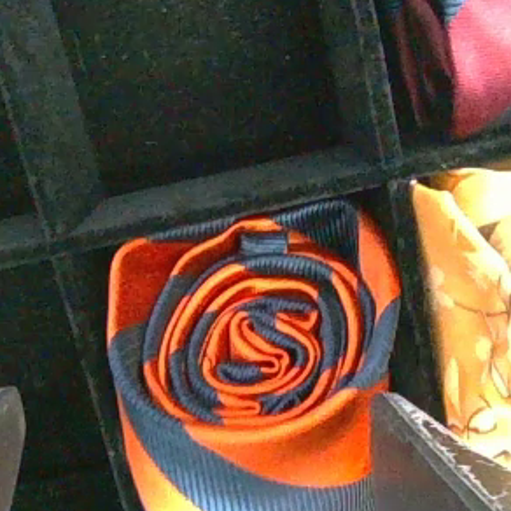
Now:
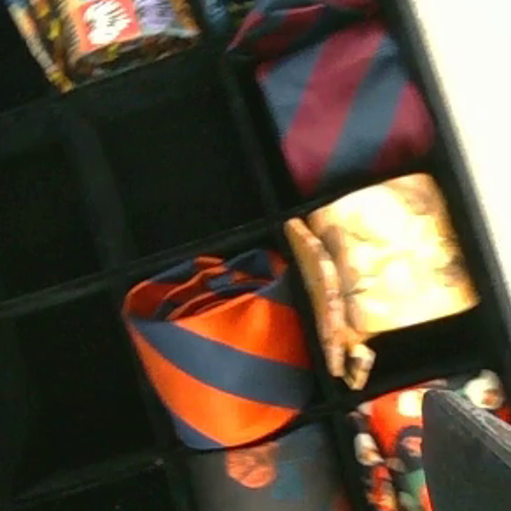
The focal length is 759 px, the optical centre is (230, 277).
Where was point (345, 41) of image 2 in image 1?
out of view
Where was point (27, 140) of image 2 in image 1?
out of view
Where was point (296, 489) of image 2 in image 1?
out of view
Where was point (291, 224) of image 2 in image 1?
[426, 192]
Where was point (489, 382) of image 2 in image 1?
out of view
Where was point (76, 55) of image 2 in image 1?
out of view
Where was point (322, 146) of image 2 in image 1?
out of view
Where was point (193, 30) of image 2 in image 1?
out of view
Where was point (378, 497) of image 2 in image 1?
out of view
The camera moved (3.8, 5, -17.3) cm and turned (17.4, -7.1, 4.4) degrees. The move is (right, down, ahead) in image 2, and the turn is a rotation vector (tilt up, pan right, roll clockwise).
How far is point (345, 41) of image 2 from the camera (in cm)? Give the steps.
Match in image 1: out of view, so can't triangulate
Estimated depth ≈ 32.5 cm
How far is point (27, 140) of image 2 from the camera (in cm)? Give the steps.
Match in image 1: out of view, so can't triangulate
Estimated depth ≈ 38.4 cm
